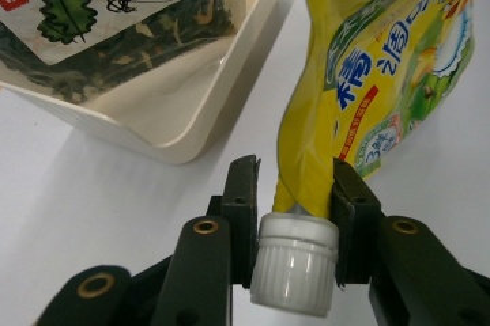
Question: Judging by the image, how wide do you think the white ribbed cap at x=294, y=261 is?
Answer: 2.1 centimetres

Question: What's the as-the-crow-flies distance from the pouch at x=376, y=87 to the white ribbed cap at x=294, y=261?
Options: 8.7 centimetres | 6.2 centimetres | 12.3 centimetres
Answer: 8.7 centimetres

